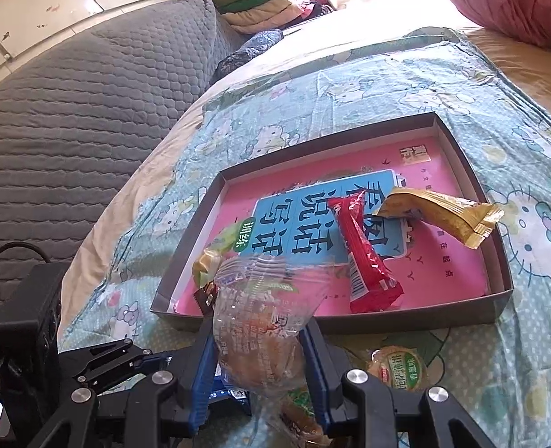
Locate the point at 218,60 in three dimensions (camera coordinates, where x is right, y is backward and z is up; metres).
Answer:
(-0.276, -1.213, 0.843)

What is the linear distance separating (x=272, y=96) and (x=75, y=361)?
605 millimetres

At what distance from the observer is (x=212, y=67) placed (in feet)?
3.802

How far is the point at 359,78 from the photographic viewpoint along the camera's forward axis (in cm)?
45.9

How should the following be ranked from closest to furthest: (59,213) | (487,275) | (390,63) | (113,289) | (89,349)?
(487,275) → (89,349) → (113,289) → (390,63) → (59,213)

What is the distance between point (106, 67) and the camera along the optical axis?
71.0 cm

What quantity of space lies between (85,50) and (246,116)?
0.705 m

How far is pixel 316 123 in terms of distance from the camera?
0.413m

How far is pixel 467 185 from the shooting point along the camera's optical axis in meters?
0.193

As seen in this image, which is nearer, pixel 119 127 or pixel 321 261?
pixel 321 261

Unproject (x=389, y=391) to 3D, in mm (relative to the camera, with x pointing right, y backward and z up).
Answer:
(34, -64, -47)

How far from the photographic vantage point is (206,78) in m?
1.110

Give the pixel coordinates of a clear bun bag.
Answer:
[259,330]

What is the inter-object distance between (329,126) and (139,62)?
88.3 centimetres

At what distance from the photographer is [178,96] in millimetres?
962

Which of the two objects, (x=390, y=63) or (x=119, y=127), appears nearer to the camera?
(x=390, y=63)

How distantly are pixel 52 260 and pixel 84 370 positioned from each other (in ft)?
1.687

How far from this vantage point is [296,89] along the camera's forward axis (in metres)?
0.549
